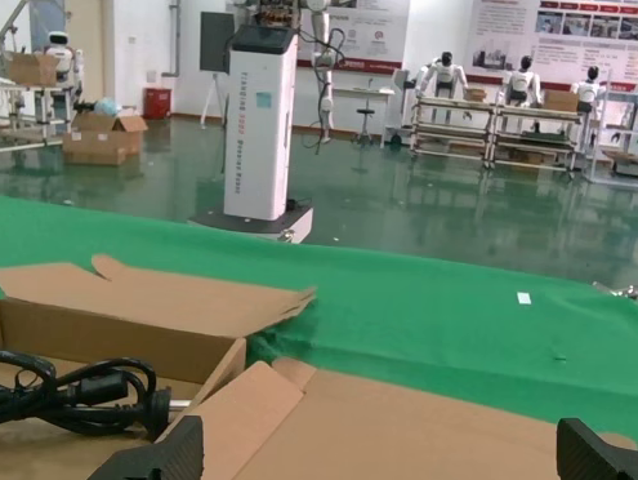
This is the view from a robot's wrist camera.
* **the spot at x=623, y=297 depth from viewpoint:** 69.6 cm
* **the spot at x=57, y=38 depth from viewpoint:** 524.9 cm
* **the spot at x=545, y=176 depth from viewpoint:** 562.3 cm
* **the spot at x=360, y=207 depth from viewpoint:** 403.0 cm
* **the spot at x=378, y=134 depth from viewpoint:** 660.3 cm
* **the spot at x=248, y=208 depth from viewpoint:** 267.4 cm
